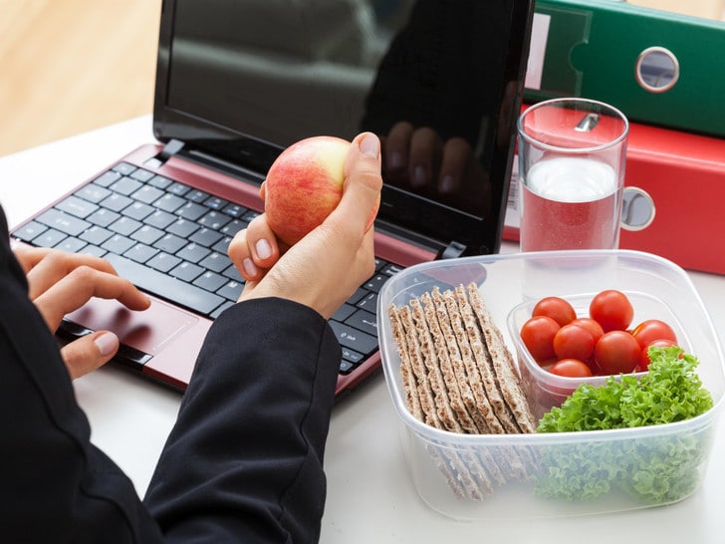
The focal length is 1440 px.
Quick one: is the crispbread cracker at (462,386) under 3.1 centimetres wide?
no
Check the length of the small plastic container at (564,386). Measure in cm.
about 9.4 centimetres
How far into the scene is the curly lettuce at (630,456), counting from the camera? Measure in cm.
about 77.5 centimetres
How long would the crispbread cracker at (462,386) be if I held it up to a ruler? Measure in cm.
about 11.8 centimetres
